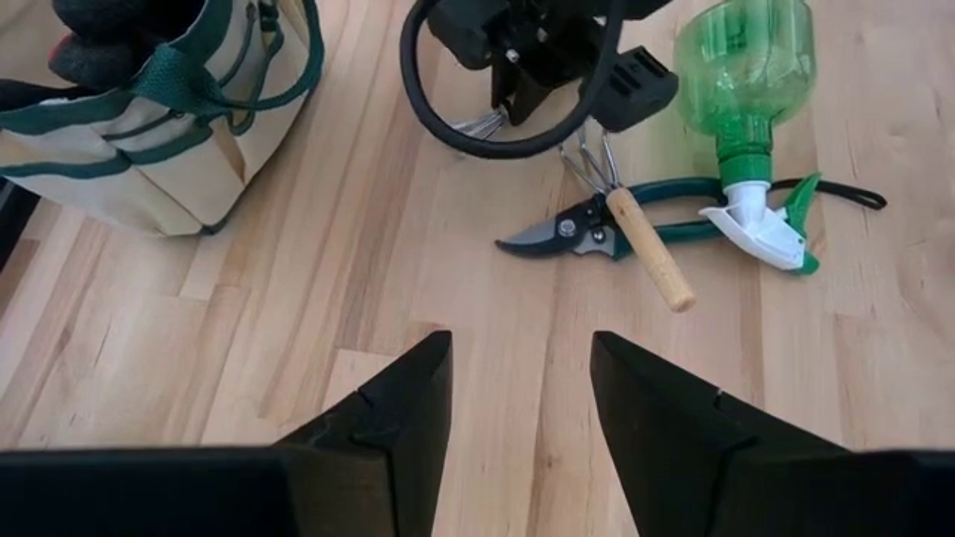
**Question:** Where does the green spray bottle at (743, 44) sit laterally compared with the fingertips? Give it in mm.
**Answer:** 157mm right

**Question:** Which way to the wooden-handled hand fork at (654, 255) from the tool tip, left or right?
**Answer:** right

**Question:** The green spray bottle at (743, 44) relative to the end effector axis, up/down, as seen from the wrist camera? Give it in mm.
**Answer:** 89mm up

**Question:** Calculate the end-effector-frame translation, excluding approach, that aligns the gripper with the gardening bag at (143, 154). Give it in mm.
**Answer:** 185mm left, then 29mm up

**Question:** Looking at the image, how far left or right of the fingertips is the wooden handle at (675, 288)? Give it in mm.
**Answer:** 98mm right

**Question:** Is the gripper going to be short of the gardening bag at (143, 154) even after moving 400mm in the direction it points? (yes/no)
**Answer:** no

**Question:** Distance from the jaw tips to the green spray bottle at (743, 44) along the approach axis? Give it in mm.
**Answer:** 242mm

